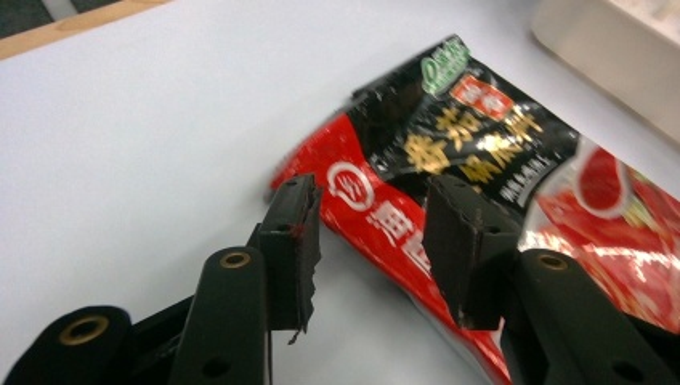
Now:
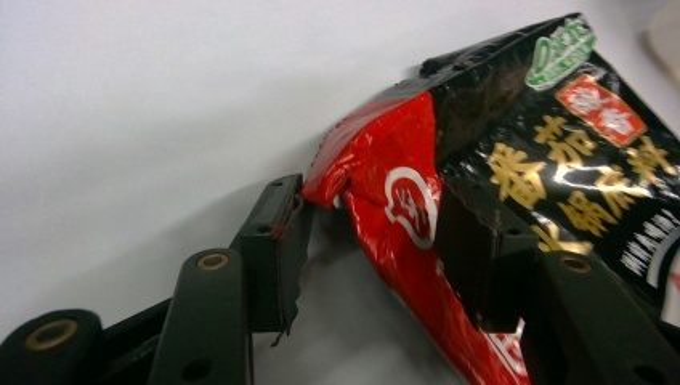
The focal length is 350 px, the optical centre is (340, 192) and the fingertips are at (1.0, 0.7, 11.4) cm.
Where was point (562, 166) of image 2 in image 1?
[458, 141]
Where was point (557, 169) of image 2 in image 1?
[455, 144]
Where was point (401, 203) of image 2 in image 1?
[342, 184]
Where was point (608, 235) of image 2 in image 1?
[493, 181]
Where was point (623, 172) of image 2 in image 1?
[503, 137]
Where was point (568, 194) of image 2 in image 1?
[466, 160]
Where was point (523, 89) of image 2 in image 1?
[422, 95]
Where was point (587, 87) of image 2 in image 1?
[472, 84]
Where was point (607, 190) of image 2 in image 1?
[493, 151]
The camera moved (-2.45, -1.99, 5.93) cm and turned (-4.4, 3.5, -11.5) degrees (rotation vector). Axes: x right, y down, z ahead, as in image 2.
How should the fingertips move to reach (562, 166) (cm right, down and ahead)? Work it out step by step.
Same point in image 1: (458, 141)
Lens distortion: small
Without the rotation = (458, 141) rotated by (4.4, -3.5, 11.5) degrees = (446, 137)
Disparity in x = 446 − 562 = -116 px
Pixels from centre = 446 − 340 = 106 px
Depth = (focal length × move right − pixels from centre × move ahead) / disparity = (350 × (-2.45) − 106 × 5.93) / (-116) = (-857.5 − 628.58) / (-116) = -1486.08 / (-116) = 12.8 cm
Right of the camera = (x − centre x) × depth / focal length = (562 − 340) × 12.8 / 350 = 8.1 cm
Down from the camera = (y − centre y) × depth / focal length = (166 − 192) × 12.8 / 350 = -1.0 cm
Offset = (right, down, depth) − fingertips = (8.1, -1.0, 12.8) − (1.0, 0.7, 11.4) = (7.1, -1.7, 1.4) cm
If I closed now, would that point be between the fingertips? no
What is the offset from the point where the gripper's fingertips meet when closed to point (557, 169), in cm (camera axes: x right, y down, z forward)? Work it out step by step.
Same point in image 1: (455, 144)
Lens distortion: small
Without the rotation = (455, 144) rotated by (4.4, -3.5, 11.5) degrees = (443, 139)
Disparity in x = 443 − 557 = -114 px
Pixels from centre = 443 − 340 = 103 px
Depth = (focal length × move right − pixels from centre × move ahead) / disparity = (350 × (-2.45) − 103 × 5.93) / (-114) = (-857.5 − 610.79) / (-114) = -1468.29 / (-114) = 12.9 cm
Right of the camera = (x − centre x) × depth / focal length = (557 − 340) × 12.9 / 350 = 8.0 cm
Down from the camera = (y − centre y) × depth / focal length = (169 − 192) × 12.9 / 350 = -0.8 cm
Offset = (right, down, depth) − fingertips = (8.0, -0.8, 12.9) − (1.0, 0.7, 11.4) = (7.0, -1.5, 1.5) cm
If I closed now, would that point be between the fingertips? no
